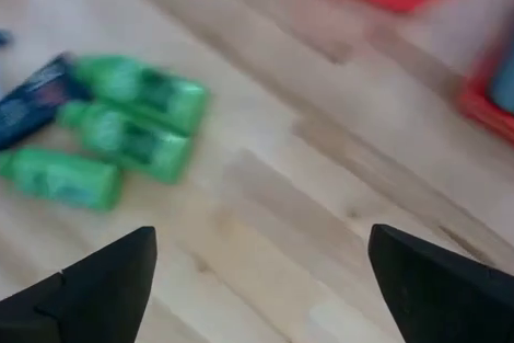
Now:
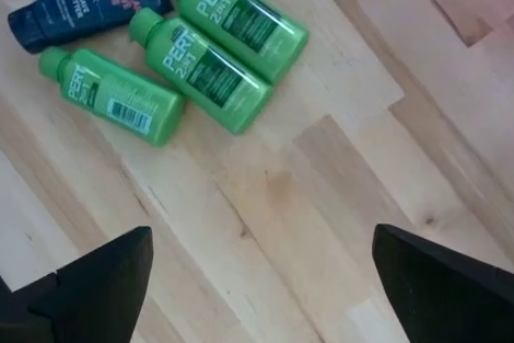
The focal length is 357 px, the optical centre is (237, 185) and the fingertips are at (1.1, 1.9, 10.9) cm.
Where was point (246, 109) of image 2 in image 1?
[170, 161]
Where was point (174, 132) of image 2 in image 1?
[119, 196]
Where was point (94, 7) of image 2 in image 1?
[24, 112]
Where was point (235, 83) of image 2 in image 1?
[155, 143]
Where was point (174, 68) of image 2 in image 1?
[106, 142]
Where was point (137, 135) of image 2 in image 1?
[86, 207]
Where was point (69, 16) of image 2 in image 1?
[6, 125]
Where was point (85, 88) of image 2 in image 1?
[32, 180]
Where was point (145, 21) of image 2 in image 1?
[73, 111]
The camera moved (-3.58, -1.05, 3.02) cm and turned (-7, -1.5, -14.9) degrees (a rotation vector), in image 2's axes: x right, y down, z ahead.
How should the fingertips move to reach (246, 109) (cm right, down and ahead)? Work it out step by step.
Match in image 1: (170, 161)
Lens distortion: small
Corrected for the turn = (170, 161) rotated by (7, 1.5, 14.9) degrees = (193, 102)
Parallax in x = 193 − 246 = -53 px
Pixels from centre = 193 − 237 = -44 px
Depth = (focal length × move right − pixels from centre × move ahead) / parallax = (357 × (-3.58) − (-44) × 3.02) / (-53) = (-1278.06 − (-132.88)) / (-53) = -1145.18 / (-53) = 21.6 cm
Right of the camera = (x − centre x) × depth / focal length = (246 − 237) × 21.6 / 357 = 0.5 cm
Down from the camera = (y − centre y) × depth / focal length = (109 − 185) × 21.6 / 357 = -4.6 cm
From the fingertips = (right, down, depth) − fingertips = (0.5, -4.6, 21.6) − (1.1, 1.9, 10.9) = (-0.6, -6.5, 10.7) cm
Between the fingers? no
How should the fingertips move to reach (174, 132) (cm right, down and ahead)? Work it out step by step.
Match in image 1: (119, 196)
Lens distortion: small
Corrected for the turn = (119, 196) rotated by (7, 1.5, 14.9) degrees = (135, 123)
Parallax in x = 135 − 174 = -39 px
Pixels from centre = 135 − 237 = -102 px
Depth = (focal length × move right − pixels from centre × move ahead) / parallax = (357 × (-3.58) − (-102) × 3.02) / (-39) = (-1278.06 − (-308.04)) / (-39) = -970.02 / (-39) = 24.9 cm
Right of the camera = (x − centre x) × depth / focal length = (174 − 237) × 24.9 / 357 = -4.4 cm
Down from the camera = (y − centre y) × depth / focal length = (132 − 185) × 24.9 / 357 = -3.7 cm
From the fingertips = (right, down, depth) − fingertips = (-4.4, -3.7, 24.9) − (1.1, 1.9, 10.9) = (-5.5, -5.6, 14.0) cm
Between the fingers? no
